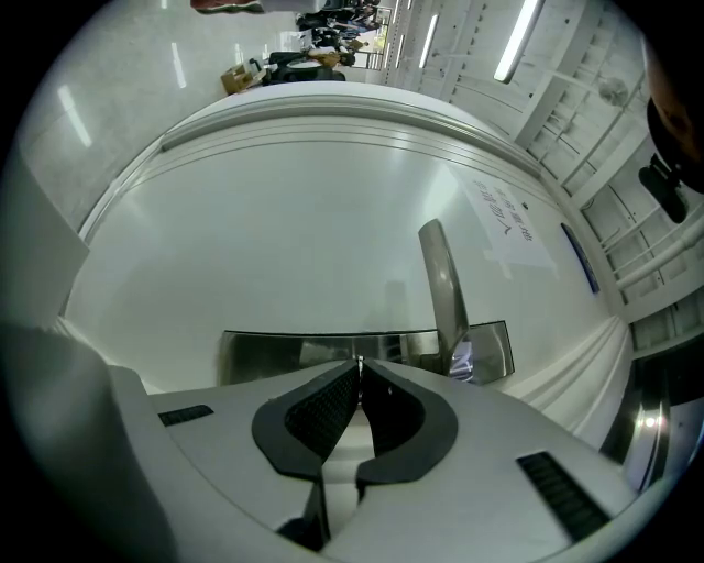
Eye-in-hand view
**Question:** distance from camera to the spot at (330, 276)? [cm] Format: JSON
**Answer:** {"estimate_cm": 18.2}

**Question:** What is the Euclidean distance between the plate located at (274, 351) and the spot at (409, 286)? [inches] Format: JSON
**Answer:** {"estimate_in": 6.2}

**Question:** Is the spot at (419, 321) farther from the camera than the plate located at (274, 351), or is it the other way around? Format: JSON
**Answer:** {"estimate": "spot at (419, 321)"}

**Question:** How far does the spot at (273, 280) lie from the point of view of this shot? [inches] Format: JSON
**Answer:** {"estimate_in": 6.8}

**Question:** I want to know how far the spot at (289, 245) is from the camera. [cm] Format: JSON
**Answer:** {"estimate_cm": 19.3}

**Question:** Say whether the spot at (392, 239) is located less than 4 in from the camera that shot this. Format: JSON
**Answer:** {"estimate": false}

